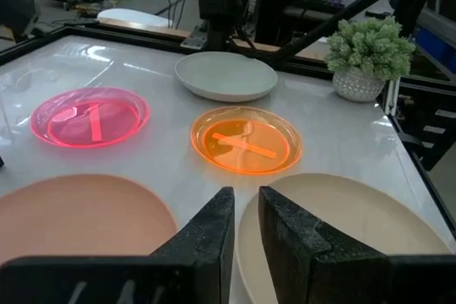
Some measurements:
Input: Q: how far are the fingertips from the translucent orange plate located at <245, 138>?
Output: 29.4 cm
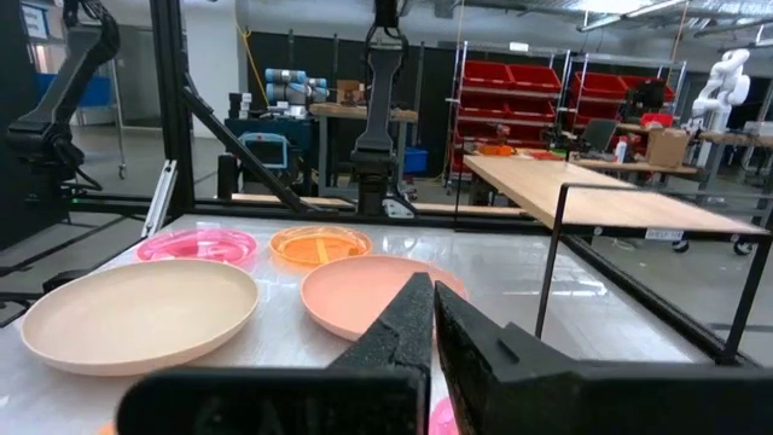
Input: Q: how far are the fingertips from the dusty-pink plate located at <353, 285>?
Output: 39.3 cm
